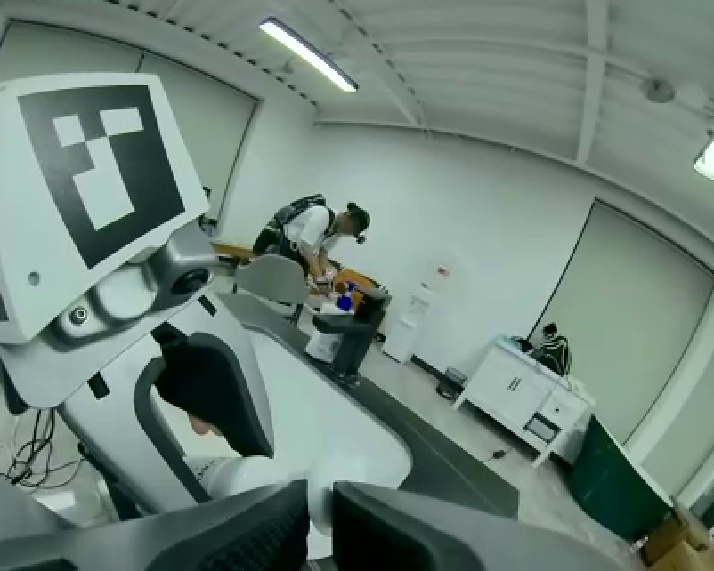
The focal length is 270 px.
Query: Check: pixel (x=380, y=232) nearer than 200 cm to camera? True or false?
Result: false
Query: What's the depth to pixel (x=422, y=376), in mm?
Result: It's about 2959 mm away.
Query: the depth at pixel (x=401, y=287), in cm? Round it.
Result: Roughly 343 cm from the viewpoint.
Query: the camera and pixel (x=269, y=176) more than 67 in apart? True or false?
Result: true
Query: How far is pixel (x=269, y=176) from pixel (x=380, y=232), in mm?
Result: 2009 mm or so.
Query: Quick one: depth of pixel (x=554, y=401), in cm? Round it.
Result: Somewhere near 200 cm.
